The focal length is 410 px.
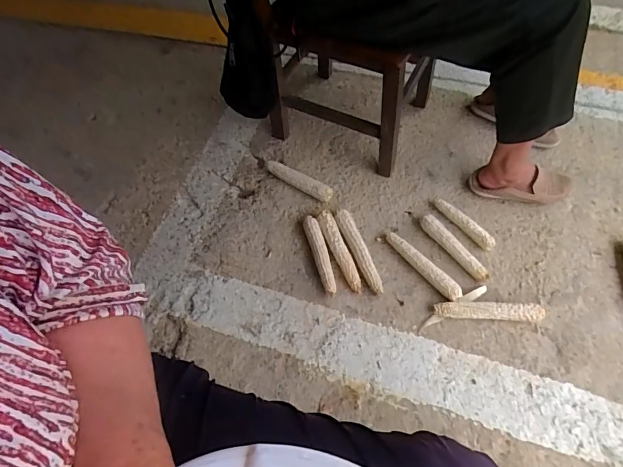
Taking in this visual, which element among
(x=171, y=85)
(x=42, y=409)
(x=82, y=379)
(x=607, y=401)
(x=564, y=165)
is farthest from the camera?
(x=171, y=85)

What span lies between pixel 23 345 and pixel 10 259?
0.05 m

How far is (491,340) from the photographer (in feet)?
2.61

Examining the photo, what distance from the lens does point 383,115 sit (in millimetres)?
807

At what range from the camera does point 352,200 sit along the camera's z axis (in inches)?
37.45

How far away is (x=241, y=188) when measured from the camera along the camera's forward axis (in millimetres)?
987

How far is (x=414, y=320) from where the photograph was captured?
31.93 inches

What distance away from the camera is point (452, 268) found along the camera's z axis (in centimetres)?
85.9

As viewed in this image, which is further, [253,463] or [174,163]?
[174,163]

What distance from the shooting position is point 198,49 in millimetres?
1232

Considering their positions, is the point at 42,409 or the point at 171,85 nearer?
the point at 42,409

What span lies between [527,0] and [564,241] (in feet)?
1.68

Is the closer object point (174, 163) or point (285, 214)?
point (285, 214)

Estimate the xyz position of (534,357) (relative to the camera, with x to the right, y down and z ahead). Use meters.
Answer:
(0.420, 0.234, 0.779)

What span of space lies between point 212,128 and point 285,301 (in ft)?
1.69

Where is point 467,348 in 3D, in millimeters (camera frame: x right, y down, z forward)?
(297, 219, 785)

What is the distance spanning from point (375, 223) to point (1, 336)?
30.31 inches

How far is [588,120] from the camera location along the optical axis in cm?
106.4

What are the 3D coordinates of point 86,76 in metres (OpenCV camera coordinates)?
(-0.686, -0.480, 1.261)

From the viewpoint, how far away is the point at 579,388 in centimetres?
75.0

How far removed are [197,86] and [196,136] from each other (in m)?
0.21

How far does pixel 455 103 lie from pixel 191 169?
2.351ft

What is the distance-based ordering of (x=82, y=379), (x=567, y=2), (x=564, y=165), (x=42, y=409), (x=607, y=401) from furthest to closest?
(x=564, y=165) → (x=607, y=401) → (x=567, y=2) → (x=82, y=379) → (x=42, y=409)
